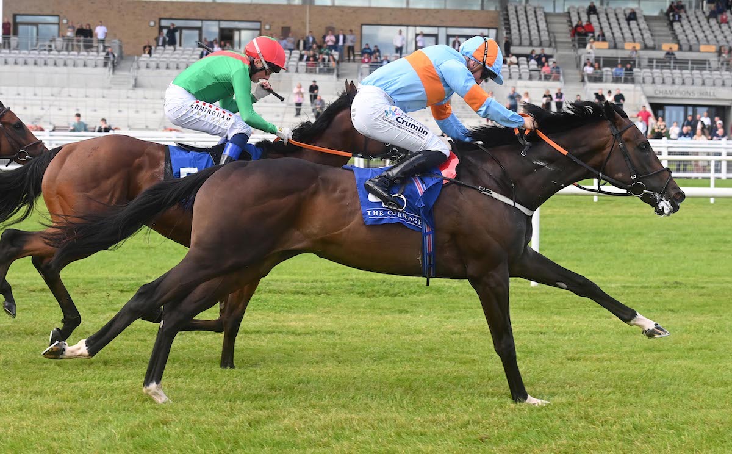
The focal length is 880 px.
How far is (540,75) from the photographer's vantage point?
1169 inches

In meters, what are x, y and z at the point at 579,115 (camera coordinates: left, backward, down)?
(-1.32, -5.41, -0.69)

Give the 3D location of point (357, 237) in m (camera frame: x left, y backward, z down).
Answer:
(0.05, -5.02, 0.06)

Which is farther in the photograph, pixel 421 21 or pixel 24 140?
pixel 421 21

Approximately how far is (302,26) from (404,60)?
3292cm

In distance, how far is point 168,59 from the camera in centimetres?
3056

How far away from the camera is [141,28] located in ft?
121

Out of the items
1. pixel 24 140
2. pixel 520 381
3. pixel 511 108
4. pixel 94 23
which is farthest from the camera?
pixel 94 23

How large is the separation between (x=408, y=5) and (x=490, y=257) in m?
34.1

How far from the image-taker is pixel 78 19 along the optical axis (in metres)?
36.4

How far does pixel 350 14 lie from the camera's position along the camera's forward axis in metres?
37.6

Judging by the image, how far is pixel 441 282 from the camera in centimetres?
929

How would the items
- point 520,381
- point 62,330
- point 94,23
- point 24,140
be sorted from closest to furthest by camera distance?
point 520,381
point 62,330
point 24,140
point 94,23

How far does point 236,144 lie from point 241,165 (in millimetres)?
1097

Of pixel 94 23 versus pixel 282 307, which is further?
pixel 94 23

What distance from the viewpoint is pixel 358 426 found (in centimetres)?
439

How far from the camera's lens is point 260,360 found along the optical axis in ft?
20.0

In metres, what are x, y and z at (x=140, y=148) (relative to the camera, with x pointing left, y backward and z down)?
(1.63, -6.33, -0.57)

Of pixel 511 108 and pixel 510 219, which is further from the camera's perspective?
pixel 511 108

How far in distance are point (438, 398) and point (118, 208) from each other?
218cm

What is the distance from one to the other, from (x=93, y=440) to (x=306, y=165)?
194 cm

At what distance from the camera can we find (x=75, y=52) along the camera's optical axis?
30.7 metres

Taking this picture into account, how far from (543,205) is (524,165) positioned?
32.6 ft
